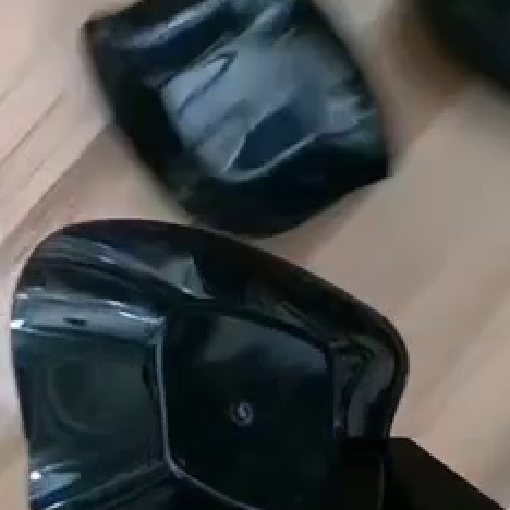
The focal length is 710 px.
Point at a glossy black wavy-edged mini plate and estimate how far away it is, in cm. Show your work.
Pixel: (227, 70)
Edge pixels: (136, 150), (345, 46)
Size in the image = √((345 - 136)² + (150 - 46)²) = 233 px
Physical size ≈ 8.0 cm
Distance from the camera = focal length · physical size / size in the image = 710 · 8.0 / 233 = 24.4 cm
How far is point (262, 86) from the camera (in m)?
0.238
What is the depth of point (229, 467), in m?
0.114
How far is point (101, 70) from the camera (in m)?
0.229
